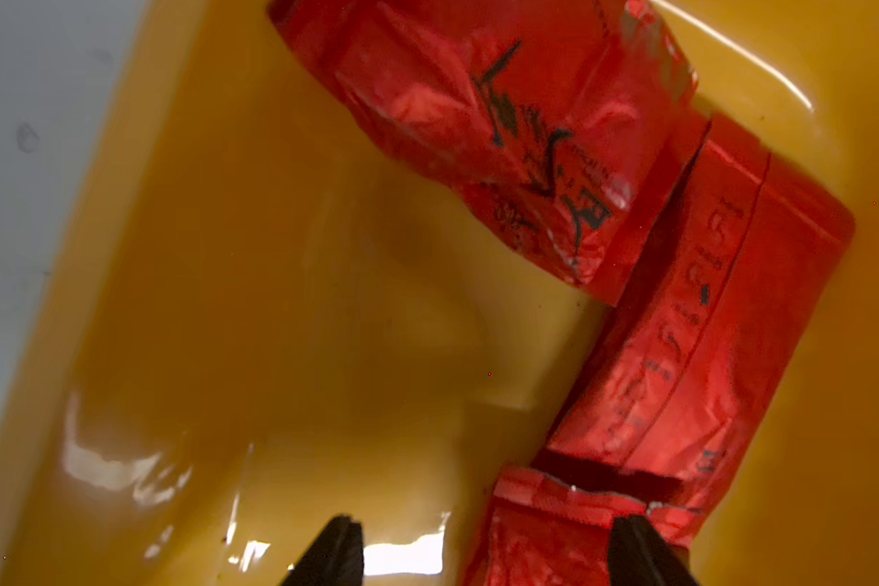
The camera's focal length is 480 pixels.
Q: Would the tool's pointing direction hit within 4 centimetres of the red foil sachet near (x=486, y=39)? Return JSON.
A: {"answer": false}
